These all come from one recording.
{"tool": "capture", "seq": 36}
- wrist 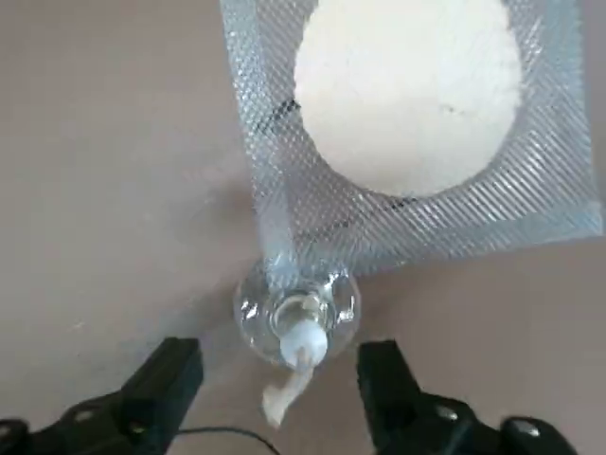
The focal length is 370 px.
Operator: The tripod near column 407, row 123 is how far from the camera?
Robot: Approx. 131 millimeters
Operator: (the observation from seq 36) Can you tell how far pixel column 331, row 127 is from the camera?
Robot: Approx. 130 millimeters
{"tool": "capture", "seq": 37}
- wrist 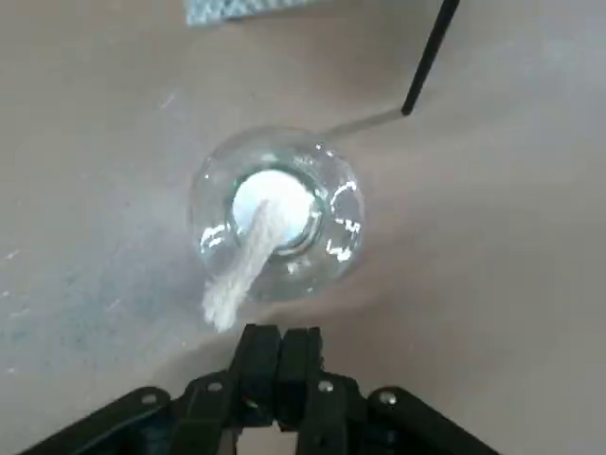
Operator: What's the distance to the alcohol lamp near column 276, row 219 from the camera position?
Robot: Approx. 106 millimeters
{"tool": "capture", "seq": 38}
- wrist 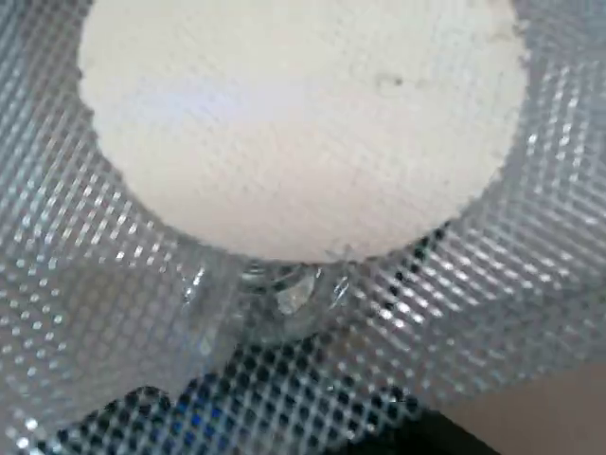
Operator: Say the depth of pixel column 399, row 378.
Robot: Approx. 61 millimeters
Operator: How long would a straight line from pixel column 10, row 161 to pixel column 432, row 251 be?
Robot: Approx. 74 millimeters
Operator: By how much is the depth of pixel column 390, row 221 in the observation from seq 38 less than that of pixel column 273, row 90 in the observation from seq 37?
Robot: 145 millimeters
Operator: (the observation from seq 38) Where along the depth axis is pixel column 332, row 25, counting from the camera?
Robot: Approx. 68 millimeters
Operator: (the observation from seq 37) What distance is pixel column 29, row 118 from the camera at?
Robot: Approx. 199 millimeters
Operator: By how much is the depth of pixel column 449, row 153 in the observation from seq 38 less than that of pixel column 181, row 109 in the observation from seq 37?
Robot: 140 millimeters
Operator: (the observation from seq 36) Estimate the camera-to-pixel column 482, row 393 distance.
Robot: Approx. 291 millimeters
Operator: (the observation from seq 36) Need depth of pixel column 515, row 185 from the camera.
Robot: Approx. 135 millimeters
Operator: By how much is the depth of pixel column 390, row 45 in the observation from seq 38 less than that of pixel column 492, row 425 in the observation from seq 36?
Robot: 227 millimeters
